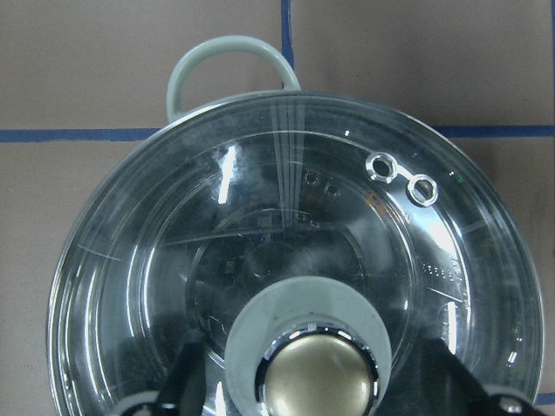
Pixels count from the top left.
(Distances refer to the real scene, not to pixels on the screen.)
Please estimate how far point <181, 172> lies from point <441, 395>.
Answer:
~0.152m
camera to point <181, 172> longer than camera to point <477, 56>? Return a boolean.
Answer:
false
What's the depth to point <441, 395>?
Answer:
~0.108m
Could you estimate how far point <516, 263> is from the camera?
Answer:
~0.202m
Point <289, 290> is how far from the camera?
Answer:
~0.165m
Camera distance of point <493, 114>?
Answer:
~0.347m
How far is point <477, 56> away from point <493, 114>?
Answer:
~0.052m
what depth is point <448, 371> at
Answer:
~0.122m
